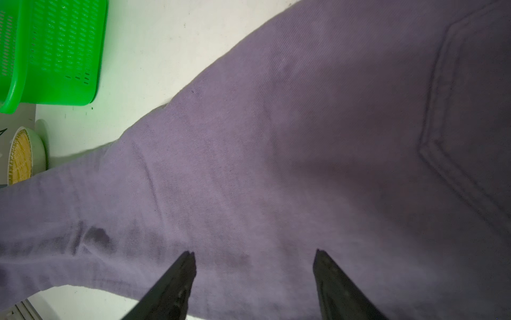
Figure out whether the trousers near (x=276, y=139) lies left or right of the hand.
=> right
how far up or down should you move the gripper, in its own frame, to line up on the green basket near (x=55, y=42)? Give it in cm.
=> up: 11.3 centimeters
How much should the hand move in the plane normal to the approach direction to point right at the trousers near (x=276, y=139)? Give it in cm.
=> right: 1.9 centimeters / up: 3.0 centimeters
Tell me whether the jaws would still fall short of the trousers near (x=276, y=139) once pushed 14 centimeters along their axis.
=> no
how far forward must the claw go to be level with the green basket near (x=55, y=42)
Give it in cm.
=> 23.8 centimeters
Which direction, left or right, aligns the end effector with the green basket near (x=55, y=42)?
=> left
